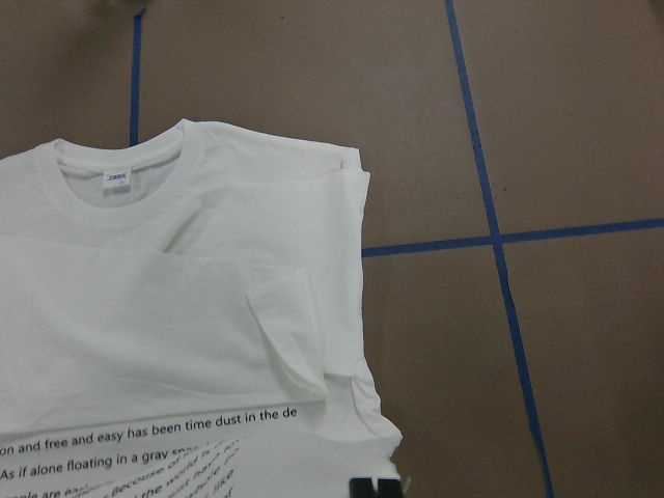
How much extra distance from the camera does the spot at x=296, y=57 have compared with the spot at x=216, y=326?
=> 12.9 cm
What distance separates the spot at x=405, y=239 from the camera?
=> 49.1 cm
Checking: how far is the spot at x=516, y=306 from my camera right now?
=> 47.2 cm
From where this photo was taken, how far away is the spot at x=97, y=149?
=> 49.4 cm
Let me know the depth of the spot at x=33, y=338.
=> 42.9 cm
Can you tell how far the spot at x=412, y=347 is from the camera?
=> 45.9 cm
